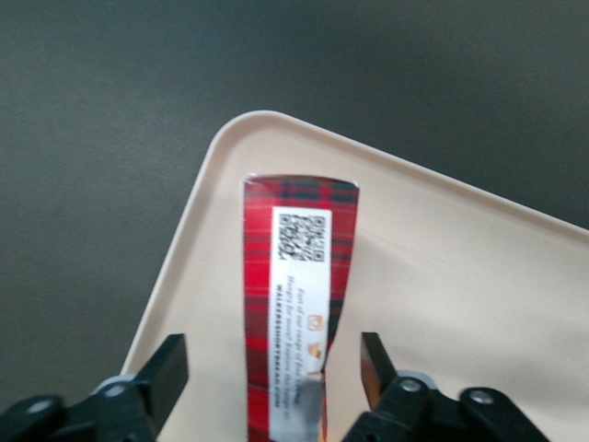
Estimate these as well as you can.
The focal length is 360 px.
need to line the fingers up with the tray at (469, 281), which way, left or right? For the tray at (469, 281), it's right.
